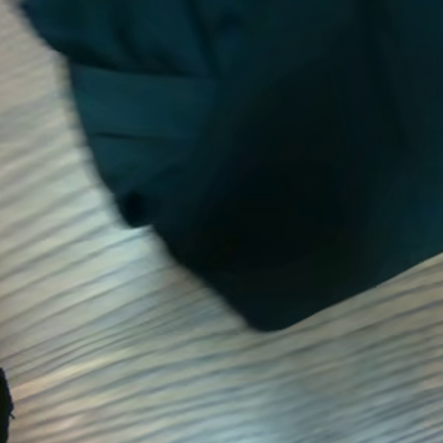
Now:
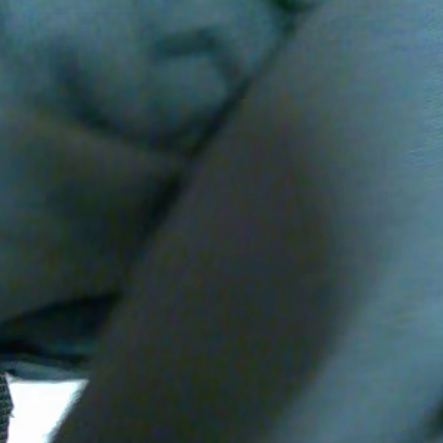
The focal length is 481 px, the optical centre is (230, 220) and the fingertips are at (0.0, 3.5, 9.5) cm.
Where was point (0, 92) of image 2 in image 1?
[126, 68]
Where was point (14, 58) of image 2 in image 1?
[136, 55]
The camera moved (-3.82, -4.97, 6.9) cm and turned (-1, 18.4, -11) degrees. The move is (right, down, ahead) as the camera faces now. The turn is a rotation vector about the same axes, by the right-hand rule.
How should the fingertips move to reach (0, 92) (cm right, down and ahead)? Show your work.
Match in image 1: (126, 68)
Lens distortion: small
Without the rotation = (126, 68) rotated by (1, -18.4, 11) degrees = (-16, 4)
Shift in y = 4 − 92 = -88 px
Pixels from centre = 4 − 220 = -216 px
Depth = (focal length × move down − pixels from centre × move ahead) / shift = (481 × (-4.97) − (-216) × 6.9) / (-88) = (-2390.57 − (-1490.4)) / (-88) = -900.17 / (-88) = 10.2 cm
Right of the camera = (x − centre x) × depth / focal length = (0 − 230) × 10.2 / 481 = -4.9 cm
Down from the camera = (y − centre y) × depth / focal length = (92 − 220) × 10.2 / 481 = -2.7 cm
From the fingertips = (right, down, depth) − fingertips = (-4.9, -2.7, 10.2) − (0.0, 3.5, 9.5) = (-4.9, -6.2, 0.7) cm
Would closing now pinch that exact spot? no
